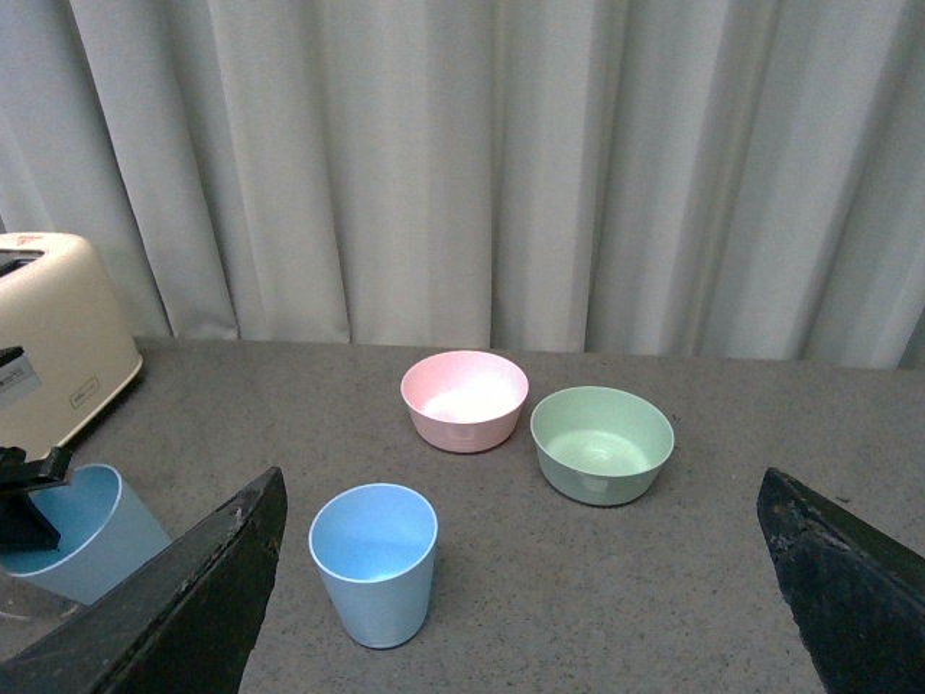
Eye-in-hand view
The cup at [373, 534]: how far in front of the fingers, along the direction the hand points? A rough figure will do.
0.20m
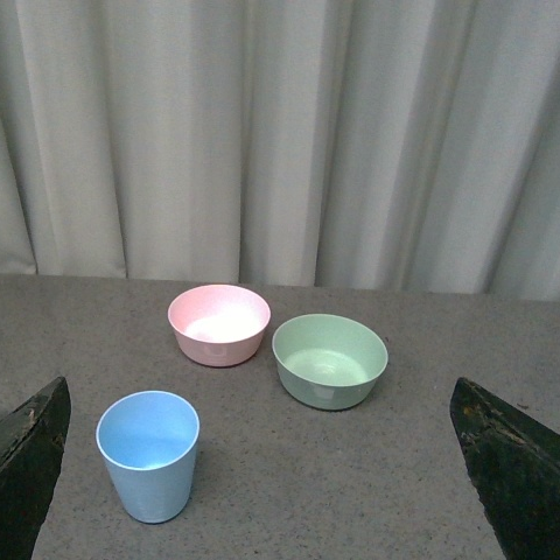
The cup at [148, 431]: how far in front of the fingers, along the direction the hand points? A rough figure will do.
0.21m
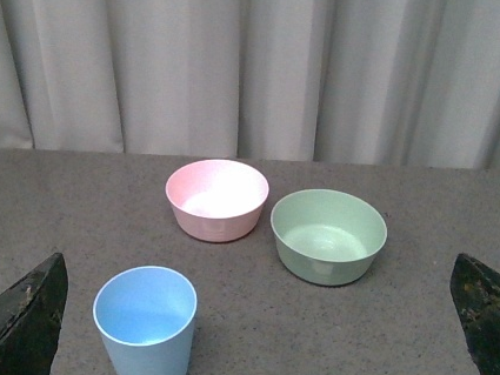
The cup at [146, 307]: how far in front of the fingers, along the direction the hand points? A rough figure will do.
0.21m
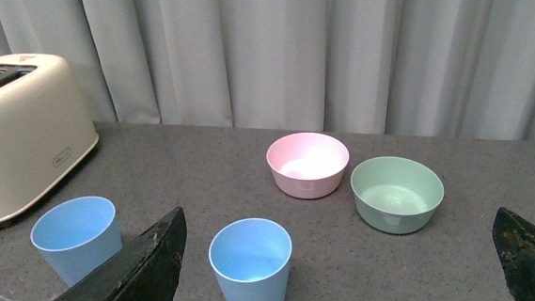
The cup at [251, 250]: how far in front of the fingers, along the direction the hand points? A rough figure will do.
0.21m
